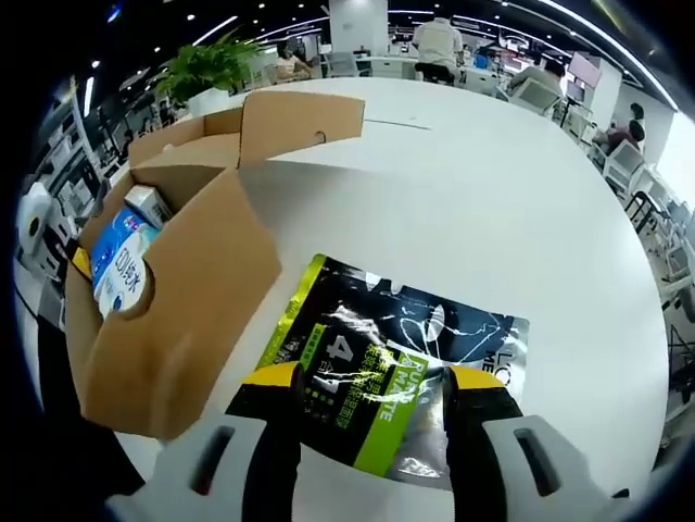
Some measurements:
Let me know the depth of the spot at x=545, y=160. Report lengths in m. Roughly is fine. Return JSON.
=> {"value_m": 0.29}
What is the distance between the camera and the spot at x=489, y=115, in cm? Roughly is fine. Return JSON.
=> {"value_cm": 41}
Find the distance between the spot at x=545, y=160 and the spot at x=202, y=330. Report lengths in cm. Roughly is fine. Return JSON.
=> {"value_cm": 51}
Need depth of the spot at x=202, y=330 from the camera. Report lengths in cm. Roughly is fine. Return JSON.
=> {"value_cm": 10}
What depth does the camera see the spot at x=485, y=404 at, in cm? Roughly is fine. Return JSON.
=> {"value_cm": 7}
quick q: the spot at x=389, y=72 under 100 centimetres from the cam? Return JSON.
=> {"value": false}
